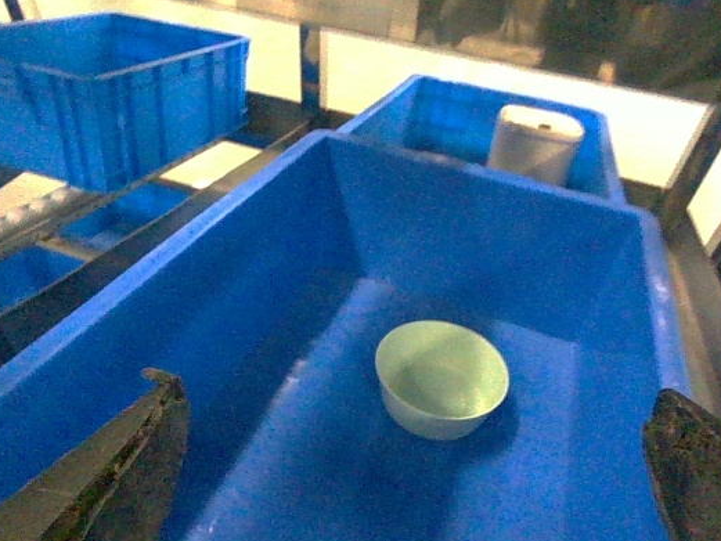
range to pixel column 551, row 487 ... 45.4 centimeters
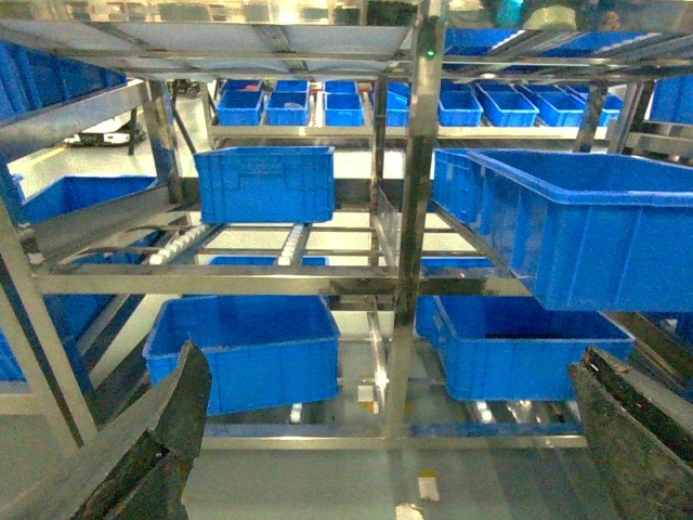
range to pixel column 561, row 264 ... 57.9 centimeters
